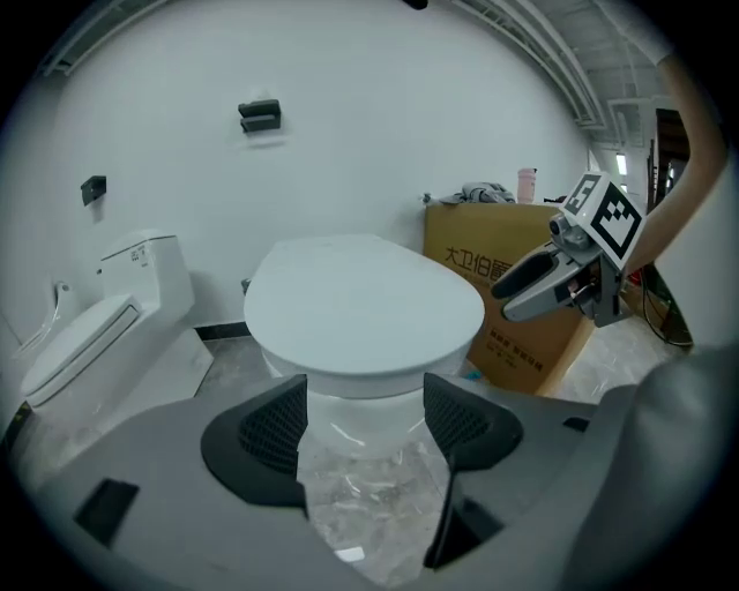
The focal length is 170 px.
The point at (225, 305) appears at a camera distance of 0.780 m.
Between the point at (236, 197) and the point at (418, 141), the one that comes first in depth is the point at (236, 197).
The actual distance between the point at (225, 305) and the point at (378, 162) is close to 1.072 m.
